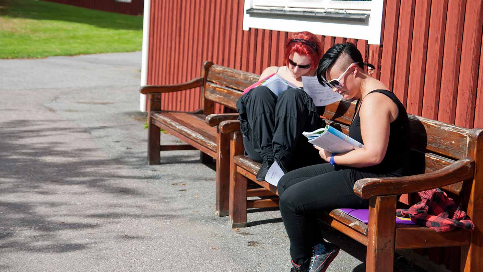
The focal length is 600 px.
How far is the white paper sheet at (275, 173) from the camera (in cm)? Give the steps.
Opposite edges: (278, 164), (266, 182)
Physical size ≈ 14.6 cm
Apparent size = √((278 - 266)² + (182 - 164)²) = 22 px
Distance = focal length · physical size / apparent size = 600 · 14.6 / 22 = 398.2 cm
